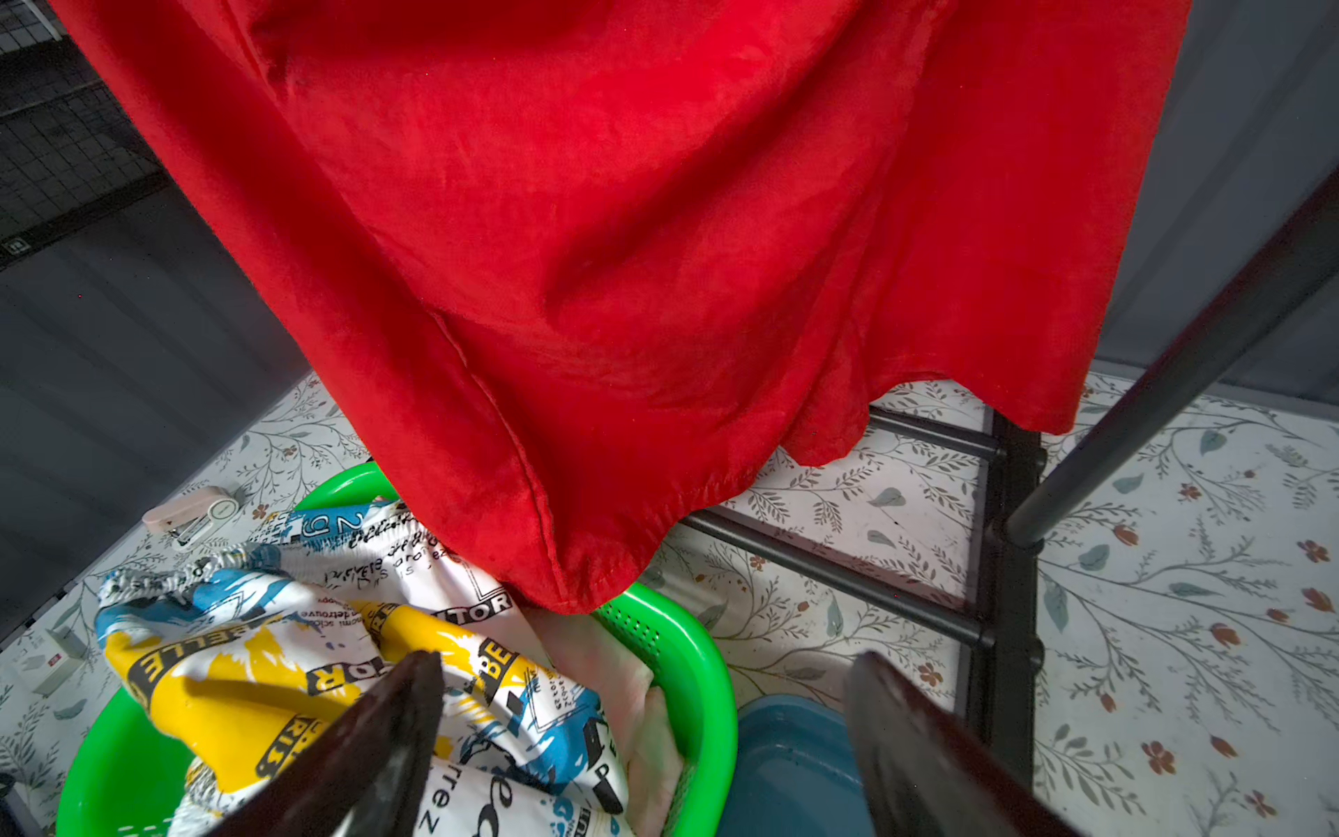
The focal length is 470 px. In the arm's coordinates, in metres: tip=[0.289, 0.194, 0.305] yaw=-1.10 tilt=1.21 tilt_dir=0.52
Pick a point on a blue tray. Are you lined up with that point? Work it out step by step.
Blue tray: pixel (797, 792)
Going straight down, the gripper lands at: (701, 797)
Error right in the picture: about 0.058 m
Error up in the picture: about 0.011 m
Picture right, in the arm's axes = (cos(yaw), sin(yaw)) = (cos(-1.10), sin(-1.10)) = (0.454, -0.891)
Picture up, in the arm's axes = (-sin(yaw), cos(yaw)) = (0.891, 0.454)
Move = error right * picture right + error up * picture up = 0.058 * (0.454, -0.891) + 0.011 * (0.891, 0.454) = (0.036, -0.047) m
New position = tip + move = (0.289, 0.194) + (0.036, -0.047) = (0.325, 0.147) m
Length of the move = sqrt(0.036^2 + (-0.047)^2) = 0.059 m
Lined up (within 0.02 m)? 0.059 >= 0.02, so no
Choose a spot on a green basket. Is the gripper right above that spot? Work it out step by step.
Green basket: pixel (127, 771)
Going straight down, the gripper lands at: (701, 797)
Error right in the picture: about -0.363 m
Error up in the picture: about 0.016 m
Picture right, in the arm's axes = (cos(yaw), sin(yaw)) = (cos(-1.10), sin(-1.10)) = (0.454, -0.891)
Picture up, in the arm's axes = (-sin(yaw), cos(yaw)) = (0.891, 0.454)
Move = error right * picture right + error up * picture up = -0.363 * (0.454, -0.891) + 0.016 * (0.891, 0.454) = (-0.151, 0.331) m
New position = tip + move = (0.289, 0.194) + (-0.151, 0.331) = (0.138, 0.525) m
Length of the move = sqrt((-0.151)^2 + 0.331^2) = 0.364 m
Lined up (within 0.02 m)? 0.364 >= 0.02, so no
